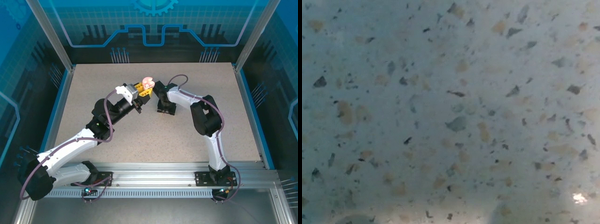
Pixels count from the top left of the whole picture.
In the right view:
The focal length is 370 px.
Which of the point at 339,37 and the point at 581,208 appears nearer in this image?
the point at 339,37

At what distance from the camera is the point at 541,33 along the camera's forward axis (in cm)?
8.4

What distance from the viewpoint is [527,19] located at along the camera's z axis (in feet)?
0.271

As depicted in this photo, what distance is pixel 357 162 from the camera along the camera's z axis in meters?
0.085

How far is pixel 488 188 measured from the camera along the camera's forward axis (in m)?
0.092

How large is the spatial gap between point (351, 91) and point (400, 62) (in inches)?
0.50

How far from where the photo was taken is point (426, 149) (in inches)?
3.41

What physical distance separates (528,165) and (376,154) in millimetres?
36

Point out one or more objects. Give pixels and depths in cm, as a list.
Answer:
- table (402, 36): 7.9 cm

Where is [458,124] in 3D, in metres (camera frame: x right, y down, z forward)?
(0.002, 0.003, 0.086)

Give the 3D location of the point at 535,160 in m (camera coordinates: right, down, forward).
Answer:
(0.020, 0.012, 0.092)

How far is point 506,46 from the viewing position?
0.083 metres

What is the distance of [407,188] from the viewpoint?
89mm

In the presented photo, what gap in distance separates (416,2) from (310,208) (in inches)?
2.15

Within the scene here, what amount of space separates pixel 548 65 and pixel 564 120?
1.4 centimetres

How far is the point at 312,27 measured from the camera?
75 mm
